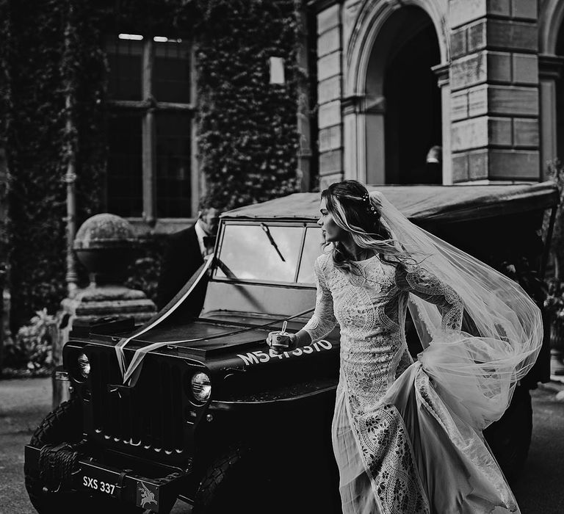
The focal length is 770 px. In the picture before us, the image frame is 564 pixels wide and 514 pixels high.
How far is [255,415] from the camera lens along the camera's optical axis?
3799 millimetres

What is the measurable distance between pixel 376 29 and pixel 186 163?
11.9 feet

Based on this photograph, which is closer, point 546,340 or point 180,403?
point 180,403

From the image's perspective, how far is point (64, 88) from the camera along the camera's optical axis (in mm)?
11398

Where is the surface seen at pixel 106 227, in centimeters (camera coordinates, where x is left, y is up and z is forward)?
(163, 28, 711)

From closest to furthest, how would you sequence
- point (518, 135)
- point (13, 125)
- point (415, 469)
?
point (415, 469), point (518, 135), point (13, 125)

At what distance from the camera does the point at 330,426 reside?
13.6 ft

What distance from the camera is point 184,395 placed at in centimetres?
381

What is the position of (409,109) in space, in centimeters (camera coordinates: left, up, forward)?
(-241, 280, 1452)

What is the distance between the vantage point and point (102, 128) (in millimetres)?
11836

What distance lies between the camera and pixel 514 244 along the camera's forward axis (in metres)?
5.85

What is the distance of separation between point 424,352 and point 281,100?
9.49 meters

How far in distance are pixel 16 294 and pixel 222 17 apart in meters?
5.39

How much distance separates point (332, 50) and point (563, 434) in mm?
7769

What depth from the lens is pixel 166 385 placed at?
3922 mm

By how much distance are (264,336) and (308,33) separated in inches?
372

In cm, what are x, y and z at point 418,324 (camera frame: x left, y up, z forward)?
(-74, -36, 416)

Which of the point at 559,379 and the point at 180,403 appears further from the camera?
the point at 559,379

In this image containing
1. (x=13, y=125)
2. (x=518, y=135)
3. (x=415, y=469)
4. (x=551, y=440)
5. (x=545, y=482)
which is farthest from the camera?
(x=13, y=125)

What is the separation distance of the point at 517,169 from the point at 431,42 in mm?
5133

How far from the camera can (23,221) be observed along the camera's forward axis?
11.4 m

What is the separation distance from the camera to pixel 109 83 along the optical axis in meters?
12.0

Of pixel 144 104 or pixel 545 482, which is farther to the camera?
pixel 144 104
